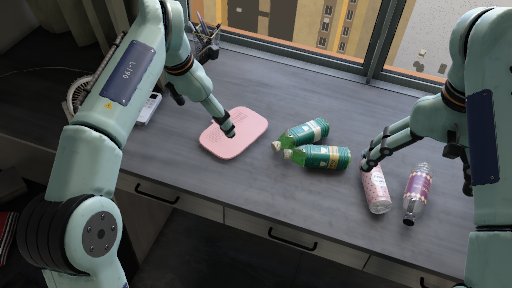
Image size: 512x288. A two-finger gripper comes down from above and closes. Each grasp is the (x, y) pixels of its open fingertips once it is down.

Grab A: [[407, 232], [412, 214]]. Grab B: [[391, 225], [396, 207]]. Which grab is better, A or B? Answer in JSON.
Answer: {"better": "A", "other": "misses"}

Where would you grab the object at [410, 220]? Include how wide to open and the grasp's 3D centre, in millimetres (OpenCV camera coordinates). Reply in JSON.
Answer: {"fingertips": [[399, 217], [416, 227]], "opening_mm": 52, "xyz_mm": [421, 218, 1140]}

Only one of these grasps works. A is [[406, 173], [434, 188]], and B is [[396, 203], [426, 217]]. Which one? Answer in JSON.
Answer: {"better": "A", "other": "misses"}

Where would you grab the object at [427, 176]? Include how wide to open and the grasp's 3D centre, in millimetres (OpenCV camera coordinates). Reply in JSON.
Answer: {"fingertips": [[403, 185], [431, 196]], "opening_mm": 83, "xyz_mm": [469, 136, 1194]}

